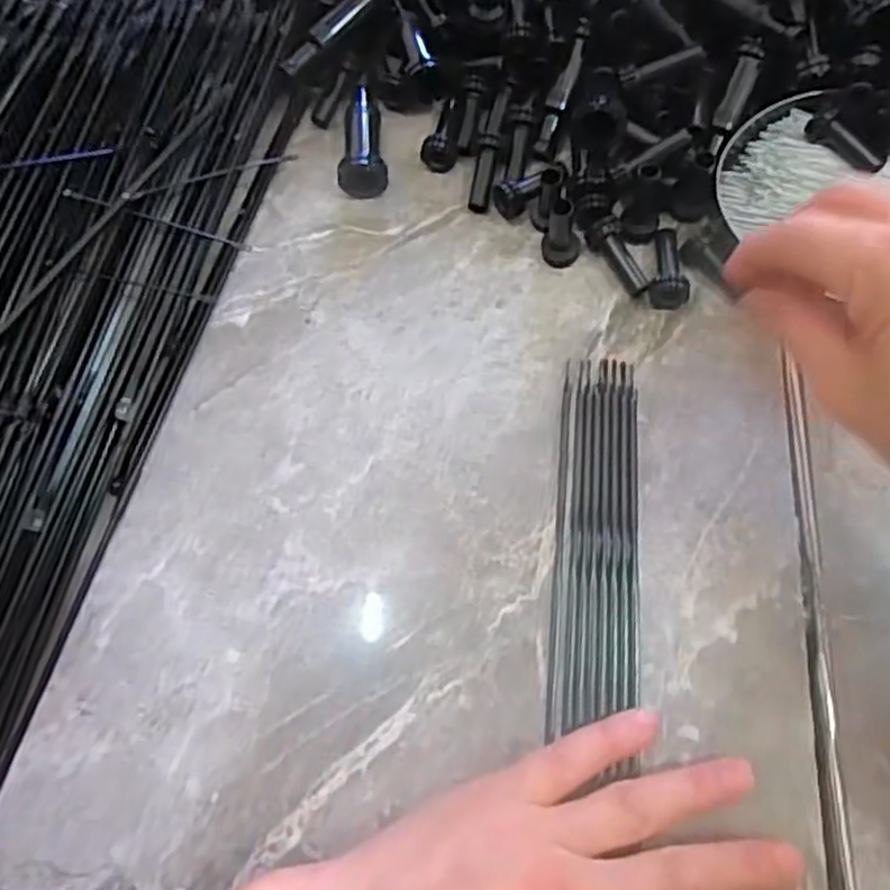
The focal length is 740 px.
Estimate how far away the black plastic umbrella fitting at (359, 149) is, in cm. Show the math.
Opposite edges: (362, 83), (362, 200)
Actual size ≈ 5.8 cm
Apparent size = 200 - 83 = 117 px
Depth = focal length · actual size / apparent size = 740 · 5.8 / 117 = 36.7 cm
